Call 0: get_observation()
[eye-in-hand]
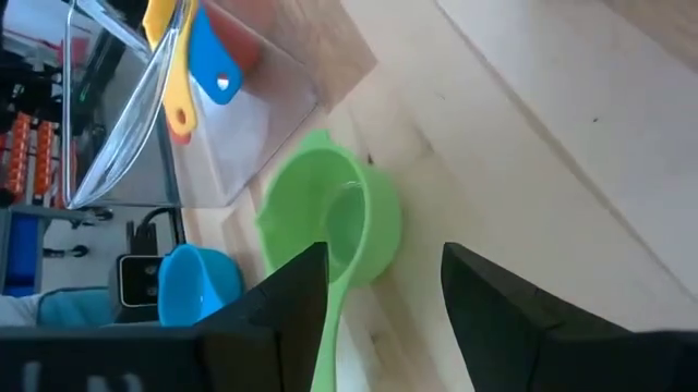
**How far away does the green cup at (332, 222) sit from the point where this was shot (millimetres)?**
about 208 millimeters

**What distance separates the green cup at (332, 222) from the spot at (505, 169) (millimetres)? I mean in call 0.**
about 100 millimeters

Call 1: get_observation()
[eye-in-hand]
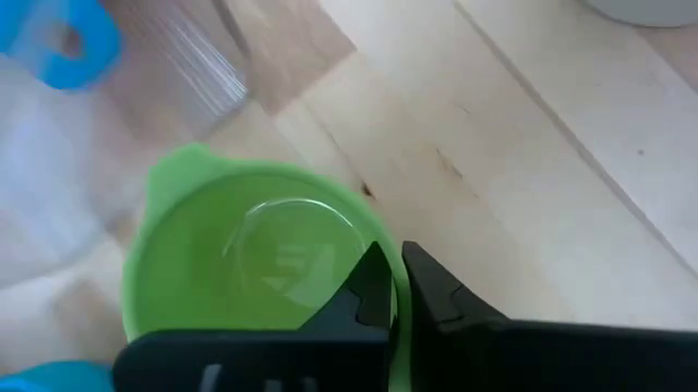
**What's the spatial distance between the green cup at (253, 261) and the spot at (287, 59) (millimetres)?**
about 84 millimeters

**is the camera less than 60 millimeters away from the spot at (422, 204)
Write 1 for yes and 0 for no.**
0

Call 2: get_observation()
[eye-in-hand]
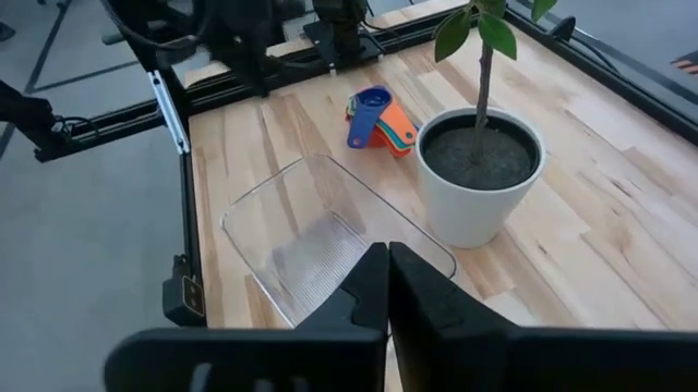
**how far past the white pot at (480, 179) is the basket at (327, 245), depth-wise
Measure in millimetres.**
about 111 millimeters

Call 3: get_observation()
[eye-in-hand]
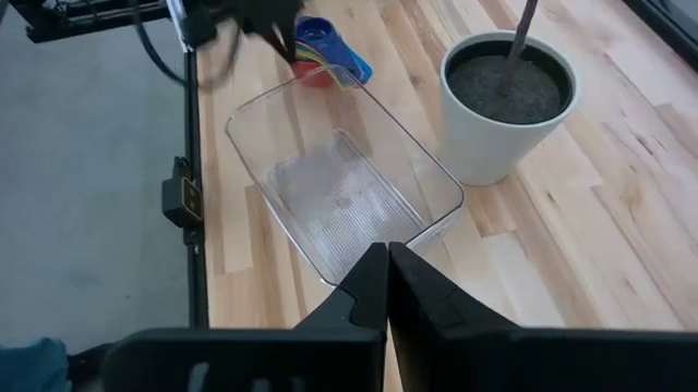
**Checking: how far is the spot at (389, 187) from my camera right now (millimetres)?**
about 449 millimeters

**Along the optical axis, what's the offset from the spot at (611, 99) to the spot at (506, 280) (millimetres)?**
about -116 millimeters

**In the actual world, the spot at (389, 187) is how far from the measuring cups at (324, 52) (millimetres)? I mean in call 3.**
about 207 millimeters

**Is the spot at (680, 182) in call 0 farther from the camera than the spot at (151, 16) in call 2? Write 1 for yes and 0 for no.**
0

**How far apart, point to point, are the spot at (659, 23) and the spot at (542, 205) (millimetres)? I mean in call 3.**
about 403 millimeters

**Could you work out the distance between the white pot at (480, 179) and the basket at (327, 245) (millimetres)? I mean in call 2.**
about 218 millimeters

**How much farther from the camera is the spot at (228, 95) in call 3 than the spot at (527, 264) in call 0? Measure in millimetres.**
404 millimeters

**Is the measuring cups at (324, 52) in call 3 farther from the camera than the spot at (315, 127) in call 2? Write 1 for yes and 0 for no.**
0

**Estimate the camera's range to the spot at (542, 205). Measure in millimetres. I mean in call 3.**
about 425 millimeters

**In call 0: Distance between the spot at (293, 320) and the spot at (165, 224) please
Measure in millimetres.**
about 312 millimeters

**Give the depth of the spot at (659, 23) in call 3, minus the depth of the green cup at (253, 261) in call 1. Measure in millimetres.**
428 millimeters

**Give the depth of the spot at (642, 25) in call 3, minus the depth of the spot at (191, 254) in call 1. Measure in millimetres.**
455 millimeters

